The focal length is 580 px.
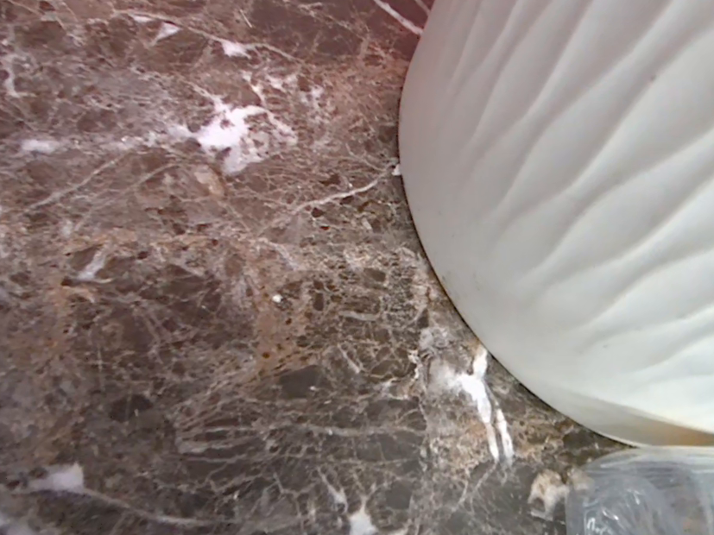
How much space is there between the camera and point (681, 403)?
0.495 feet

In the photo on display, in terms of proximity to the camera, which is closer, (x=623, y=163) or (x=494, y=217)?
(x=623, y=163)

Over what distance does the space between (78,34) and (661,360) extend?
0.21 m

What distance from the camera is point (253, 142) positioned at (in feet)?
0.70

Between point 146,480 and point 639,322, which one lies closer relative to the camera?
point 639,322

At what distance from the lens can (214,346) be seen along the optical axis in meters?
0.18

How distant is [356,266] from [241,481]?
7.4 centimetres

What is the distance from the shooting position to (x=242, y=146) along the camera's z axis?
21.2 cm

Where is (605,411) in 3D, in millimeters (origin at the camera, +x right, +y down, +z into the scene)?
(81, 44, 179)

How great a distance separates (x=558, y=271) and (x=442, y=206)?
53 millimetres

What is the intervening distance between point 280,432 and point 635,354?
10.4 centimetres

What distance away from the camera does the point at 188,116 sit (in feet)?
0.69

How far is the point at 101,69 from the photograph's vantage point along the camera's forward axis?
209 millimetres

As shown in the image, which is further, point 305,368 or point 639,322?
point 305,368

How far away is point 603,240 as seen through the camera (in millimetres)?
130

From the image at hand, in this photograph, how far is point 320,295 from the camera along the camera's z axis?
0.648 feet

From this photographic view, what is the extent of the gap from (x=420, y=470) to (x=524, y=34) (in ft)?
0.41

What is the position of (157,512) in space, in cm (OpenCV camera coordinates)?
(-5.1, 6.1, 16.2)

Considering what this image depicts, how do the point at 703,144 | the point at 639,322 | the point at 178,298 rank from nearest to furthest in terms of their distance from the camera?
the point at 703,144
the point at 639,322
the point at 178,298

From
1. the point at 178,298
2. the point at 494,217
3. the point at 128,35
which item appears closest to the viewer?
the point at 494,217

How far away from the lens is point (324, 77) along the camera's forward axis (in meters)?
0.23

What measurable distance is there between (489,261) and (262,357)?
2.96 inches

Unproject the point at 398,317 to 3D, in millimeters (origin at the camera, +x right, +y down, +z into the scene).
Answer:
(15, 16, 202)
